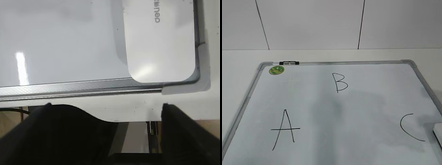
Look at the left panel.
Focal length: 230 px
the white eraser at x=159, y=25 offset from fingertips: 2.0 inches to the right / 1.1 inches up / 3.9 inches forward
